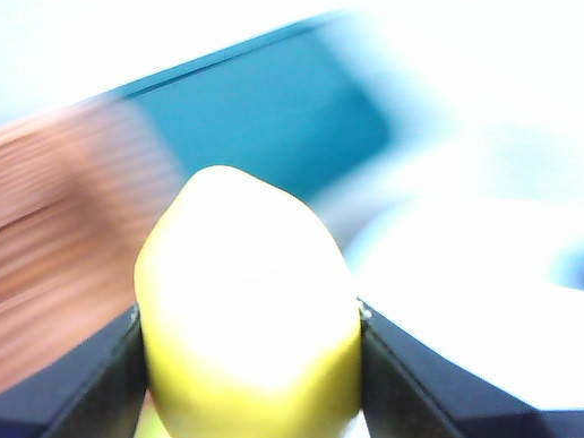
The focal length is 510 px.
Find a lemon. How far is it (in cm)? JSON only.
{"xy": [248, 329], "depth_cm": 10.0}
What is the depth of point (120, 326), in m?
0.114
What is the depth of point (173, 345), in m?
0.104
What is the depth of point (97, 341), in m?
0.106
